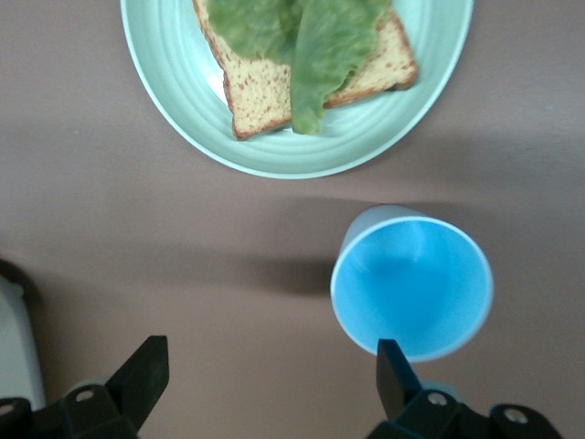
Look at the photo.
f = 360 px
Swinging the camera to the right, is the cup at (x=413, y=283) lost from view later or earlier than the middle of the current shot?
Answer: Later
Is a rightward move in the image the correct choice for getting from the bread slice at (x=254, y=82) to the cup at (x=413, y=283)?
Answer: Yes
In top-left-origin pixel coordinates, is the y of the cup at (x=413, y=283) minus the y of the bread slice at (x=254, y=82) positive or negative?
Answer: Positive
